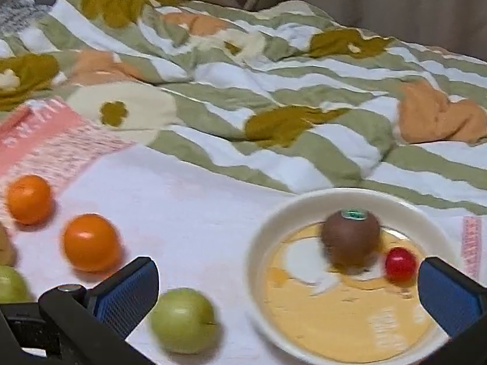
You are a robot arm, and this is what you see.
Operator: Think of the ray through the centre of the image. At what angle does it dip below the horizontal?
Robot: 40°
